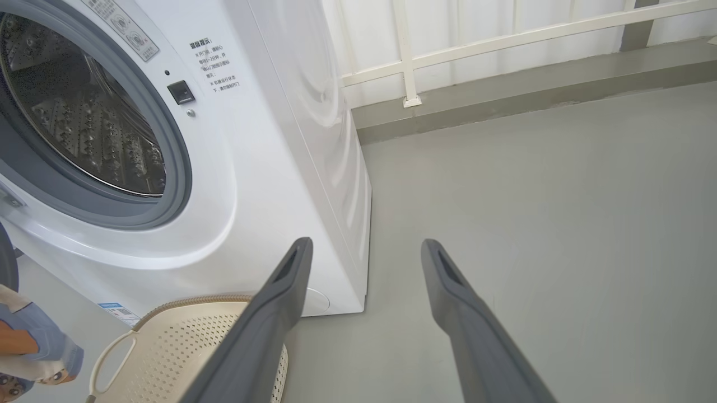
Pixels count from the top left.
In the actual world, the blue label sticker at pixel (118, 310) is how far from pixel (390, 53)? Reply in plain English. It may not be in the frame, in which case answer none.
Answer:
A string stretched from the blue label sticker at pixel (118, 310) to pixel (390, 53) would measure 43.1 inches.
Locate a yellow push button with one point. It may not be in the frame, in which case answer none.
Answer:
none
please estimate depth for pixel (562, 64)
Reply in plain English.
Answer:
The camera depth at pixel (562, 64) is 41.3 inches.
